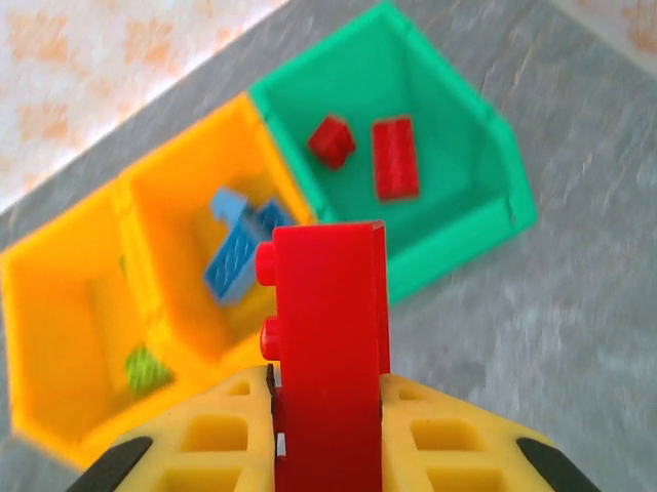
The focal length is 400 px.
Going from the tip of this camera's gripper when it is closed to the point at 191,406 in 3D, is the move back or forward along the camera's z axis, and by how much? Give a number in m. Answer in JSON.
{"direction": "back", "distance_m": 0.021}

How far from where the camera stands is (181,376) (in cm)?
26.3

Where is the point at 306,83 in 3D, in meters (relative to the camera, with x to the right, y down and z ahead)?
(-0.020, -0.120, 0.300)

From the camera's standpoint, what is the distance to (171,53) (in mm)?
437

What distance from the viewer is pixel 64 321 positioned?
0.330 meters

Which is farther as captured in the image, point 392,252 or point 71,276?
point 71,276

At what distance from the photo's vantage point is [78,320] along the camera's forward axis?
34.4 centimetres

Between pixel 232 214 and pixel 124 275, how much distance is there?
0.441 feet

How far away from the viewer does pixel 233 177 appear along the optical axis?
1.152 ft

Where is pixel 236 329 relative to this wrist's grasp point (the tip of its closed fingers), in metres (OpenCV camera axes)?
(-0.077, 0.034, 0.225)

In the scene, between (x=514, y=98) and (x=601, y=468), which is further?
(x=514, y=98)

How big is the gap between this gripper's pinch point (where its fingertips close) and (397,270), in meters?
0.166

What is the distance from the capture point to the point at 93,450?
0.925 ft

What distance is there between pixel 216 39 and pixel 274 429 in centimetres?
47.8

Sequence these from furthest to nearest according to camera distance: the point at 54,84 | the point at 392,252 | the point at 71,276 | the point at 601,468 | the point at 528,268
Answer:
the point at 54,84 → the point at 71,276 → the point at 392,252 → the point at 528,268 → the point at 601,468

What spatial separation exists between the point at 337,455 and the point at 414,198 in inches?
9.91

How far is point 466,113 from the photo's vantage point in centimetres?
24.3

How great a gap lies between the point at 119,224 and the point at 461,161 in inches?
10.08

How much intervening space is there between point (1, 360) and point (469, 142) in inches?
18.46

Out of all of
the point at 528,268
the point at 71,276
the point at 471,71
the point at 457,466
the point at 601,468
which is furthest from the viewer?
the point at 71,276

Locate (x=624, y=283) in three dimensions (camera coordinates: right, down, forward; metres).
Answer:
(0.186, 0.026, 0.253)

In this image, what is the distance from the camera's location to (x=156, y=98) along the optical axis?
442 mm

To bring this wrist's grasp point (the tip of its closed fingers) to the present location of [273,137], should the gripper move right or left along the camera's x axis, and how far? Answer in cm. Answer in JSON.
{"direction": "left", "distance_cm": 4.1}

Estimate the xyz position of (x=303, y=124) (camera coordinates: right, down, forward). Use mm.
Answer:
(-24, -97, 330)

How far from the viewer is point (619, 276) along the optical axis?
255 millimetres

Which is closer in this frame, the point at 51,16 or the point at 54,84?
the point at 51,16

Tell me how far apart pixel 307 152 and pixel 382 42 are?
0.338 feet
